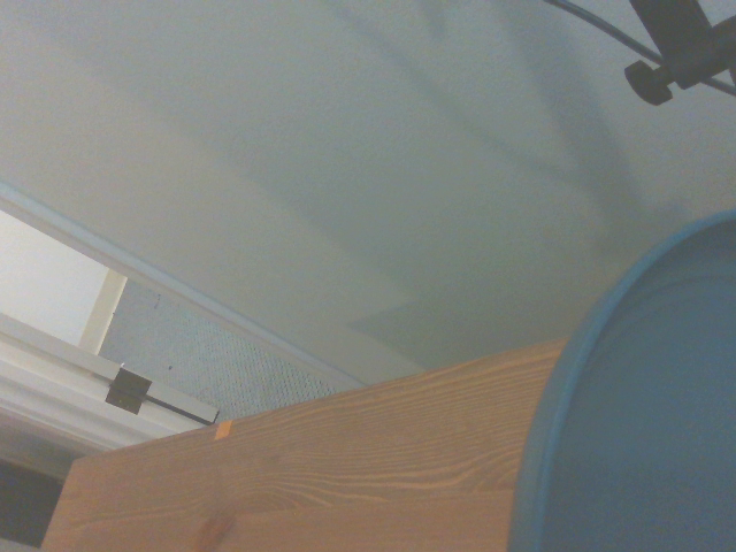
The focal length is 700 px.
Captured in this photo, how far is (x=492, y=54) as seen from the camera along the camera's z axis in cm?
59.6

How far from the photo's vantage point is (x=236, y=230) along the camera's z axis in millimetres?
869

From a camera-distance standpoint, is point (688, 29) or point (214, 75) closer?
point (688, 29)

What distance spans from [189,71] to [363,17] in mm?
185

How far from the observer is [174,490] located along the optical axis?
61.1cm

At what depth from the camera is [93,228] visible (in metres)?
0.91

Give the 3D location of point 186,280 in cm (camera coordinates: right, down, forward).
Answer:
(-25.5, 0.6, 98.5)

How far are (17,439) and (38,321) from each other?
1.24 metres

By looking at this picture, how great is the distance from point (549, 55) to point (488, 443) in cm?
35.2

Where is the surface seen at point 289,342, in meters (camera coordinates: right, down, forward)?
(-0.125, 0.105, 1.102)

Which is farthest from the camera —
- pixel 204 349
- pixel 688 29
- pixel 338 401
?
pixel 204 349

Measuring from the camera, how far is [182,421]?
2.11 m

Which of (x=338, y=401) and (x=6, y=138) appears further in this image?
(x=6, y=138)

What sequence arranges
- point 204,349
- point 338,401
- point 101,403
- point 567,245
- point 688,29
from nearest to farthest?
point 688,29 < point 338,401 < point 567,245 < point 101,403 < point 204,349

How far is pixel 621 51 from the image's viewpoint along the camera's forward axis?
57.5 cm

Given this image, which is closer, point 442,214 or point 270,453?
point 270,453

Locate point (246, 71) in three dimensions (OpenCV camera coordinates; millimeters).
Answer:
(-113, -191, 655)

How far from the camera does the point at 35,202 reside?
0.88m

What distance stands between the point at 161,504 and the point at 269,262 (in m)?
0.38

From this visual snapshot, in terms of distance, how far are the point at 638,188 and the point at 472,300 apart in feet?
0.93

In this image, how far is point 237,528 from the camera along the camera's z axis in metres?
0.52

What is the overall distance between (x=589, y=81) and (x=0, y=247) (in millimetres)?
2988

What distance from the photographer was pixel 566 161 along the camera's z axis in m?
0.69
